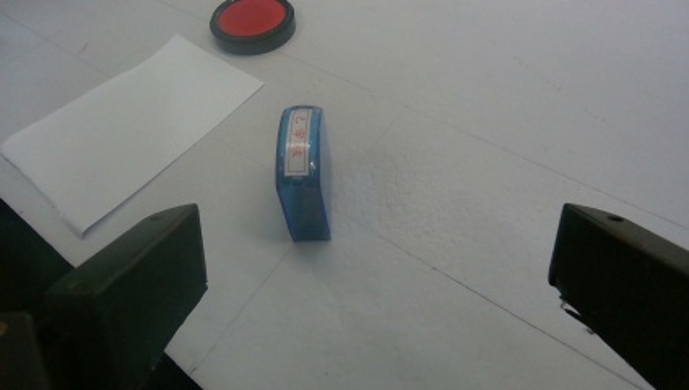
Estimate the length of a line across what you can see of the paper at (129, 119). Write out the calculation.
Real span ≈ 15.0 cm
Opposite edges: (39, 190), (213, 56)
Apparent span = √((213 − 39)² + (190 − 56)²) = 220 px
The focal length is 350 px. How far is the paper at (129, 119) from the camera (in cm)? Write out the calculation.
Depth = focal length × real span / apparent span = 350 × 15.0 / 220 = 23.9 cm
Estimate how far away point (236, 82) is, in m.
0.263
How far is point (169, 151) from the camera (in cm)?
23.2
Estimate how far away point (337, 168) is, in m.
0.218
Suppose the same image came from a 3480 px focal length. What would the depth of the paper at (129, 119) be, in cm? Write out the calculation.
Depth = focal length × real span / apparent span = 3480 × 15.0 / 220 = 237.3 cm
